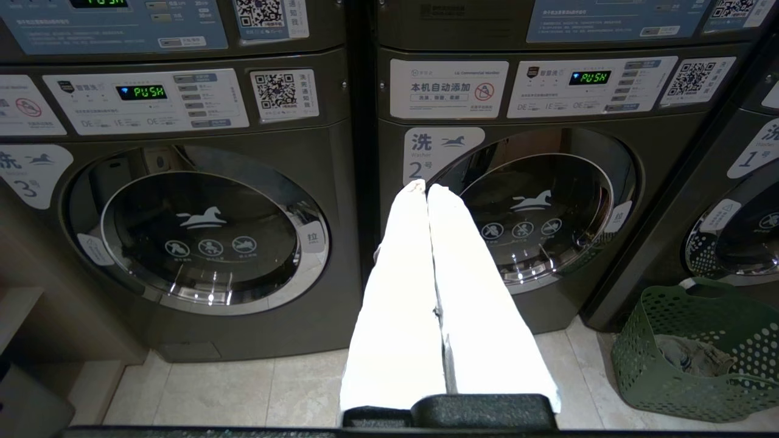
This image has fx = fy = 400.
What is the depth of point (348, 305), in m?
1.148
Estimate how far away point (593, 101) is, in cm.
71.0
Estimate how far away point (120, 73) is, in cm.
60.1
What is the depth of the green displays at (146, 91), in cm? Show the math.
True span: about 7.2 cm
Edge pixels: (118, 93), (165, 91)
Span in pixels = sqrt((165 - 118)^2 + (93 - 91)^2) = 47 px
Depth = focal length * true span / span in pixels = 400 * 7.2 / 47 = 61.3 cm
